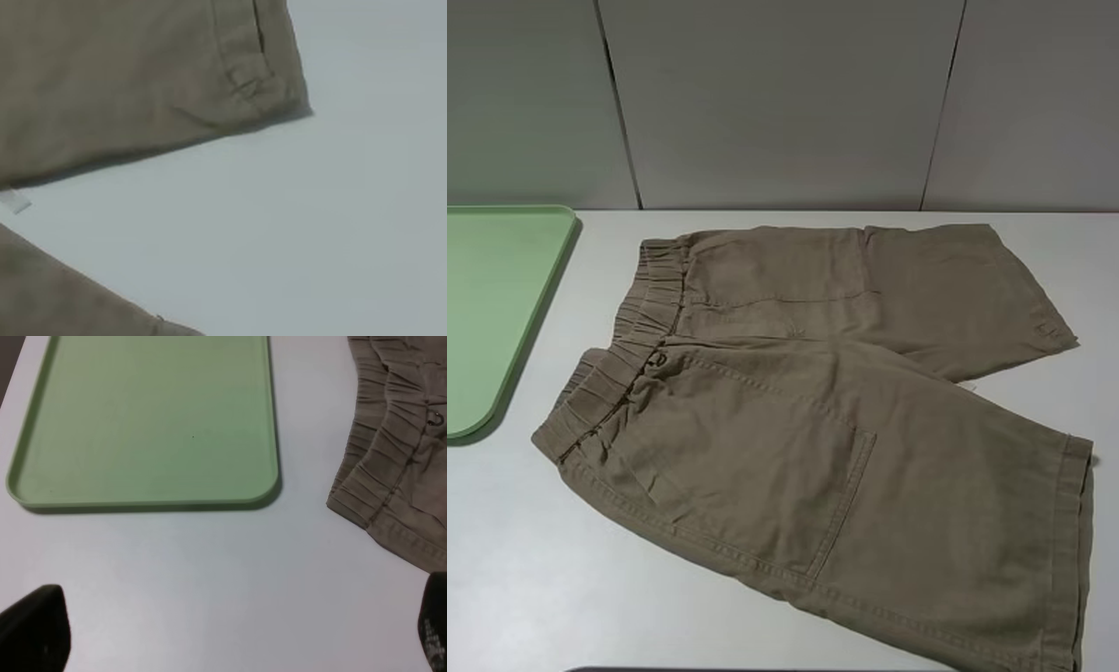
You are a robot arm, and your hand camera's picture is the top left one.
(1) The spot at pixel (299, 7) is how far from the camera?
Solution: 22.2 in.
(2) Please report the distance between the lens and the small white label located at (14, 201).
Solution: 18.6 in.
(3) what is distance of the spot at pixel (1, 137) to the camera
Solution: 19.0 in.
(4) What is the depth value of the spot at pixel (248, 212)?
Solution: 18.6 in.
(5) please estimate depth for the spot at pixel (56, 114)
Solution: 19.5 in.
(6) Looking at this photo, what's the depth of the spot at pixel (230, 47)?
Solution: 21.2 in.
